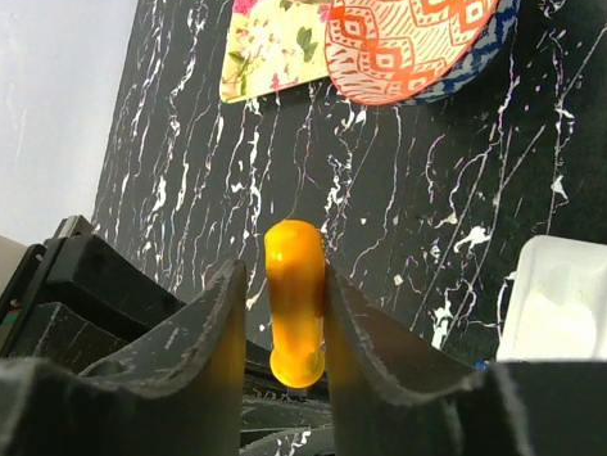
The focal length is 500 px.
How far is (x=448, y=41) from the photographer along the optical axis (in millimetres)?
290

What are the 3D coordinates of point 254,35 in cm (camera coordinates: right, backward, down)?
(-4.6, -46.6, -18.1)

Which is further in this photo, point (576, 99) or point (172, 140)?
point (172, 140)

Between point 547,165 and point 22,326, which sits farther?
point 547,165

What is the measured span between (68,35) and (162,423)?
824 mm

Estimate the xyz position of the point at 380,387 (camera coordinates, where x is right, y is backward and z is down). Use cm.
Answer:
(1.1, -7.1, 2.2)

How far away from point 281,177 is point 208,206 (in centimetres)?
11.5

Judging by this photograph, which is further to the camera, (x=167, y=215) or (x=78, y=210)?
(x=78, y=210)

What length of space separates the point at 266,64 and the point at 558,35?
0.842ft

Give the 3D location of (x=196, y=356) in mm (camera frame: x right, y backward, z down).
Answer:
(-17, -79, 20)

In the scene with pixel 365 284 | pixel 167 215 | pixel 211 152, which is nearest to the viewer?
pixel 365 284

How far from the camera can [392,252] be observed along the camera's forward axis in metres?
0.308

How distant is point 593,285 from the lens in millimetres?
204

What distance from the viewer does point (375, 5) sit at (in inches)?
12.04

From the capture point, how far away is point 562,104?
242mm

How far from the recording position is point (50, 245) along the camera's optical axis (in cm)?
18.0

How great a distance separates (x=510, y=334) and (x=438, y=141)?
0.120 m

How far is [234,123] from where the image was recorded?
0.478m

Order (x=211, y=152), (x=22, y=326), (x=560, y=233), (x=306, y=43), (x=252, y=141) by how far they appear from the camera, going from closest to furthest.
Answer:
(x=22, y=326), (x=560, y=233), (x=306, y=43), (x=252, y=141), (x=211, y=152)

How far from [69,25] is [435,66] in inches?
25.85

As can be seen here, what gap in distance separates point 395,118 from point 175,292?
11.88 inches

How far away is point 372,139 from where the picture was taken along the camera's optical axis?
336 millimetres

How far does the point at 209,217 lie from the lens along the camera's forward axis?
1.589 feet
